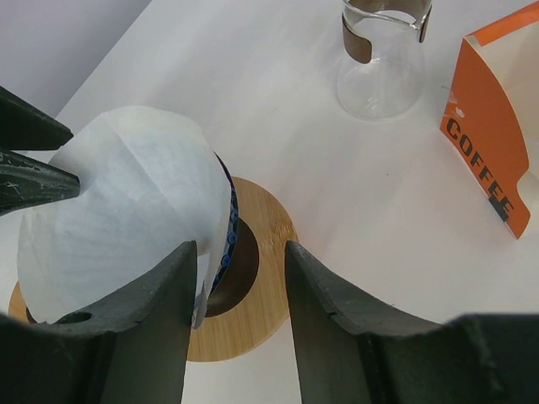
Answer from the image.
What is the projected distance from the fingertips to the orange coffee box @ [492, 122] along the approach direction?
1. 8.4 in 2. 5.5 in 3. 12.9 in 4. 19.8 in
2. 5.5 in
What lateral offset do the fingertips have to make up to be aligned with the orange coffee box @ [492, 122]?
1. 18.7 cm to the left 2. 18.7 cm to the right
2. 18.7 cm to the right
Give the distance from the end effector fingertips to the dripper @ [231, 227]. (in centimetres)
1.0 cm
